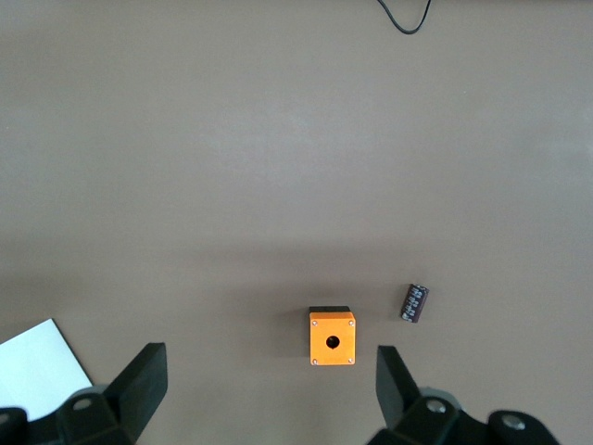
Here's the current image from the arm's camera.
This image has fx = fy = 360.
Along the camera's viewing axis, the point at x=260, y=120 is 60cm out.
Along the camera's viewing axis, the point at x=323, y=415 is 66cm out.
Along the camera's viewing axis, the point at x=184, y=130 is 60cm out.
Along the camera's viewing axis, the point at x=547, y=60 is 59cm out.
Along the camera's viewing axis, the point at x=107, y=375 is 64cm out.
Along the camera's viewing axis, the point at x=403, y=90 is 59cm out.
